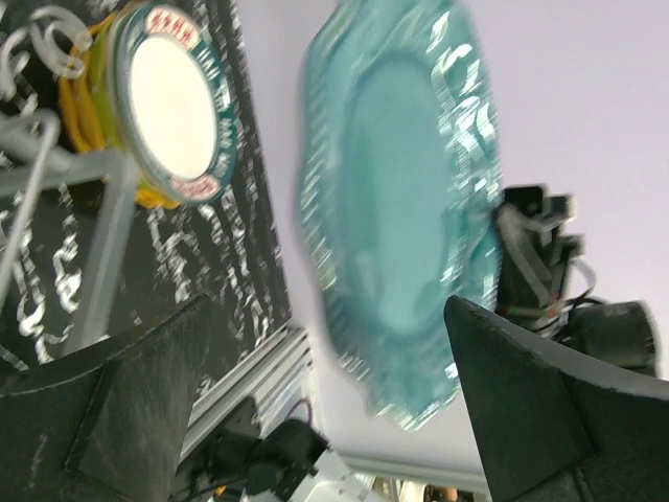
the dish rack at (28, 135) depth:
6.2 inches
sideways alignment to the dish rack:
left: 4.7 inches
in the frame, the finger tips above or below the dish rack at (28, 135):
below
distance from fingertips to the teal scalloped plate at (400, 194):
2.9 inches
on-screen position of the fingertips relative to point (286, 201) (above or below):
below
